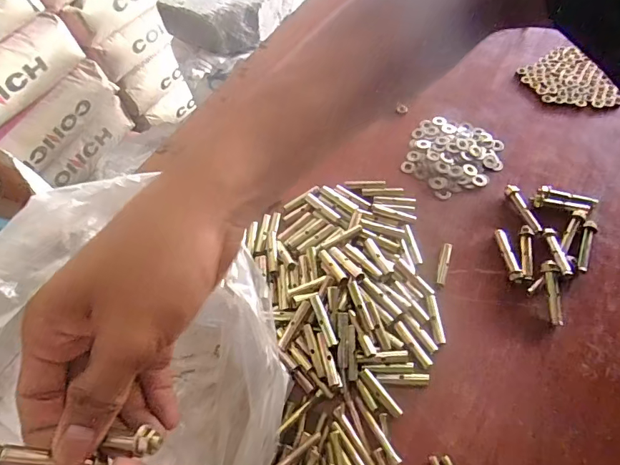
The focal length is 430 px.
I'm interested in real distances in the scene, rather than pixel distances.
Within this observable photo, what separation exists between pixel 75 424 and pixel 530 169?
15.86 inches

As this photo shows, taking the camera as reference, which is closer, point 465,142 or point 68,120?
point 465,142

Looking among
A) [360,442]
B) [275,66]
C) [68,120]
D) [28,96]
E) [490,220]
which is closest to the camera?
[360,442]

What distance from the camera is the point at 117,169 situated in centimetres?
85.0

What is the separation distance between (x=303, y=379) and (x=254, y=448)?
5.8cm

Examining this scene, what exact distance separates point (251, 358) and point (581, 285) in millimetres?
266

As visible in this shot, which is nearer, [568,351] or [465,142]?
[568,351]

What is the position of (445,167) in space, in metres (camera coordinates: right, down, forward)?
(0.125, -0.061, 0.395)

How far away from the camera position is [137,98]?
111.3 centimetres

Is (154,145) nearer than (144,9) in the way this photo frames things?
Yes

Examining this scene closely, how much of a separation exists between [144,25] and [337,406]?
1.048m

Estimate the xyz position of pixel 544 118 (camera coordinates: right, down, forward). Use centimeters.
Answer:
(24.2, -11.8, 43.8)

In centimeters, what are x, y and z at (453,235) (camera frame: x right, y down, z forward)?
(12.3, 0.2, 36.7)

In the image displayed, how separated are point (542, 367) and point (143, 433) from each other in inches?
10.47

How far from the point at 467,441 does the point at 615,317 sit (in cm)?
14.9

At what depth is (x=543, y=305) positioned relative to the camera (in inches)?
13.09

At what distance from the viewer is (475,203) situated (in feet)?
1.257

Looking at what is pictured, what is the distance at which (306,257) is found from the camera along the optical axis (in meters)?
0.349

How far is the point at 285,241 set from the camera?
1.188ft

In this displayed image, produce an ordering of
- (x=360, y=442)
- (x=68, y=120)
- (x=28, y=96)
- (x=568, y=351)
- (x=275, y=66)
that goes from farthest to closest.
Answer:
(x=68, y=120), (x=28, y=96), (x=275, y=66), (x=568, y=351), (x=360, y=442)

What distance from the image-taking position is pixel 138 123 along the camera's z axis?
1150mm

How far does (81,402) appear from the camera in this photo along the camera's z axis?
0.631 feet

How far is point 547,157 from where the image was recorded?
0.411m
